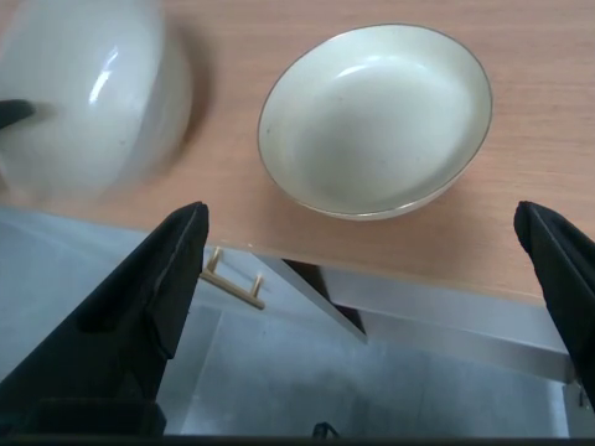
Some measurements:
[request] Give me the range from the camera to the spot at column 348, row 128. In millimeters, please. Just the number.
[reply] 297
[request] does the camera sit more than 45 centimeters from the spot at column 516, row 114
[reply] No
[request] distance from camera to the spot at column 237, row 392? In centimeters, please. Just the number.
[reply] 104
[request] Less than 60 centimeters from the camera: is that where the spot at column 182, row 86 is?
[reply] Yes
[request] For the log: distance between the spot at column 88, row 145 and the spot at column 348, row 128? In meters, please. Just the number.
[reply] 0.20
